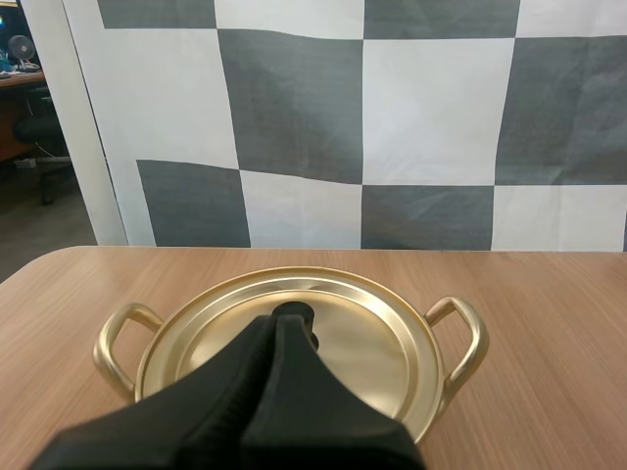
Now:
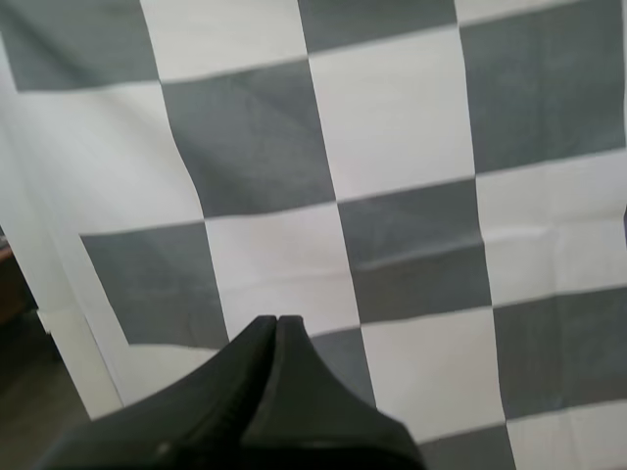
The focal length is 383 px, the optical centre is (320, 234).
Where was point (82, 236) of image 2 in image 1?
out of view
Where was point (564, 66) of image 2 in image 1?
out of view
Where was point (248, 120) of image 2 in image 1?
out of view
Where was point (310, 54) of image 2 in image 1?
out of view
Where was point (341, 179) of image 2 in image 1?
out of view
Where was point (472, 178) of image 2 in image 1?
out of view
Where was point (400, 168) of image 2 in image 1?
out of view
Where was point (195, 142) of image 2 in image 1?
out of view
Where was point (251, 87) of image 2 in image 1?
out of view
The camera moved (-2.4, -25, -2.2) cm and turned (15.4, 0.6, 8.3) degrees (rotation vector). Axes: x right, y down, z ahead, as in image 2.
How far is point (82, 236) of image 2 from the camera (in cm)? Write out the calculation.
In image 1: out of view, so can't triangulate
Estimated depth: about 44.8 cm
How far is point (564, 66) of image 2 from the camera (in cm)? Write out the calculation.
In image 1: out of view, so can't triangulate
Estimated depth: about 39.7 cm
